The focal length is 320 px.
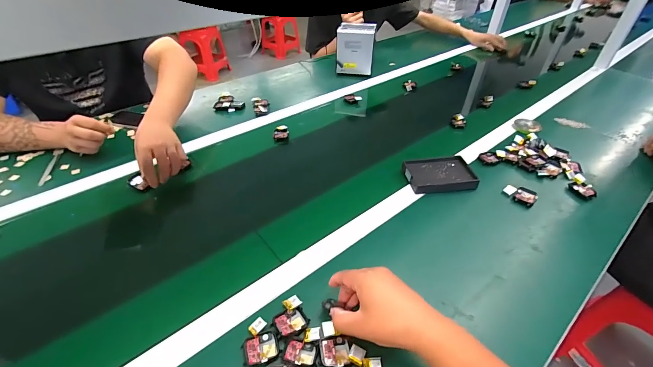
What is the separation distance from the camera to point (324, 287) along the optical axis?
474 mm

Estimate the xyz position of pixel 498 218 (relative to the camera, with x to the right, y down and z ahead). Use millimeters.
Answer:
(333, 67, 612)

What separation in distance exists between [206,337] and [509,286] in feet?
1.508

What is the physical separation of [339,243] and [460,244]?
0.725ft

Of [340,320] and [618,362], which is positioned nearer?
[340,320]

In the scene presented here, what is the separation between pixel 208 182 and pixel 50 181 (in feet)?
1.043

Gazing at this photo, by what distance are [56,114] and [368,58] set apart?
3.119 feet

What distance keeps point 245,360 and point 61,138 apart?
0.661 meters

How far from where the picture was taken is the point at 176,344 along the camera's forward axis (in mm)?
419

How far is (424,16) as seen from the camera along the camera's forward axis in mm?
1539

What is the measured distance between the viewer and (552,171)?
699 mm

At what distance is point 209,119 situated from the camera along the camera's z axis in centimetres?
91.0

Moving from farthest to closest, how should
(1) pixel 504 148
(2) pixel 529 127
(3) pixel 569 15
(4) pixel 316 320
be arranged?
(3) pixel 569 15 > (2) pixel 529 127 > (1) pixel 504 148 > (4) pixel 316 320

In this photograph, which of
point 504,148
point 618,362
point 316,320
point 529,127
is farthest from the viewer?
point 618,362

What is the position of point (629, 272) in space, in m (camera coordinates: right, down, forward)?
(0.796, 0.234, 0.830)

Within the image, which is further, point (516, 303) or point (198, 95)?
point (198, 95)

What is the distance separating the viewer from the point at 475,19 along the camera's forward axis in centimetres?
170.2

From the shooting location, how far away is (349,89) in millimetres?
1035

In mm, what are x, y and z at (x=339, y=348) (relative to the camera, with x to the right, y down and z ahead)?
(16, 216, 412)

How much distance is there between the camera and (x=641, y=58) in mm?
1813

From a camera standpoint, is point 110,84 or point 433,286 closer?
point 433,286

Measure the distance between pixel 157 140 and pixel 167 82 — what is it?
7.43 inches

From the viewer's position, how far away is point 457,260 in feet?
1.786
